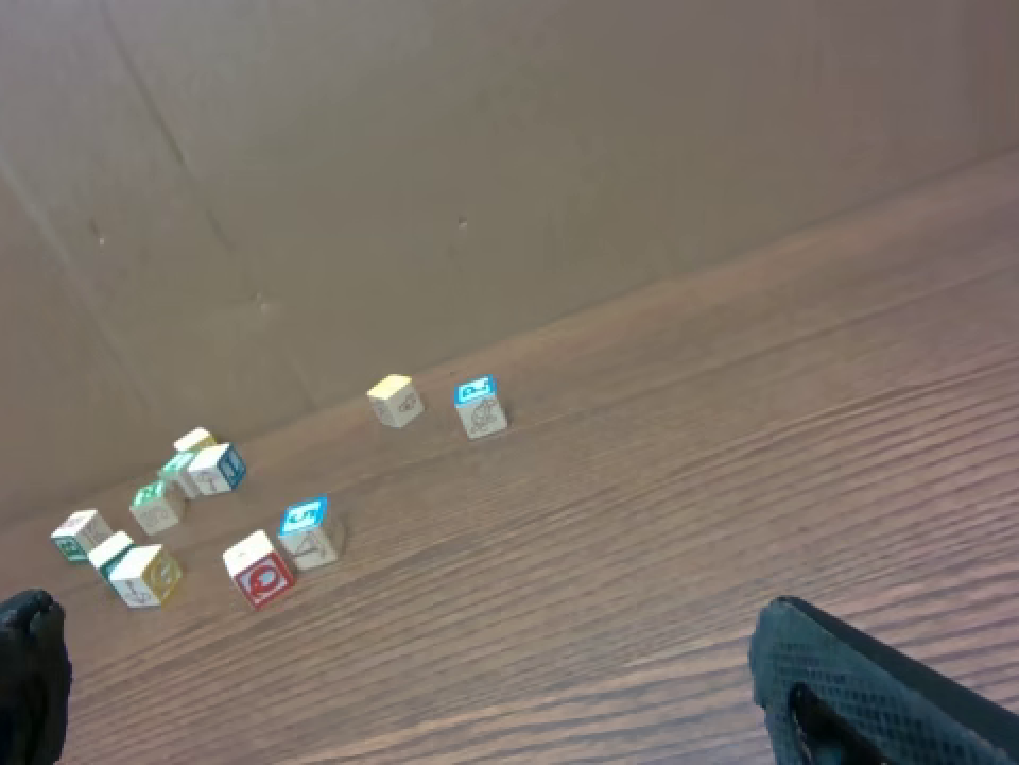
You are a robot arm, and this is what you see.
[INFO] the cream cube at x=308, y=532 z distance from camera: 42.7 centimeters.
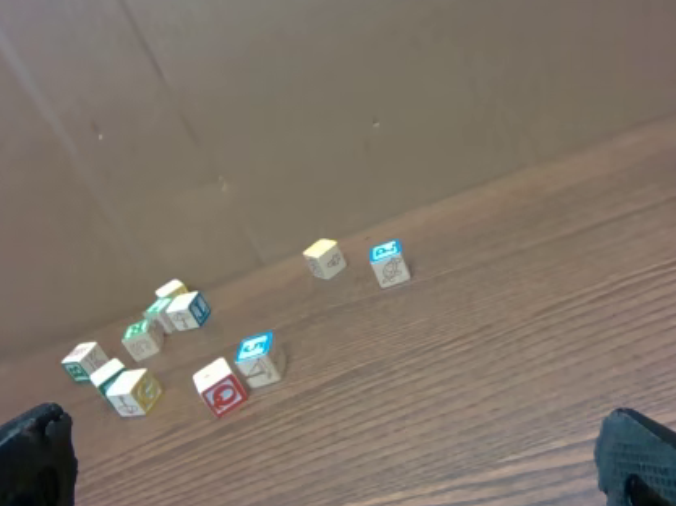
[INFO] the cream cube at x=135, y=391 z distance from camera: 46.2 centimeters.
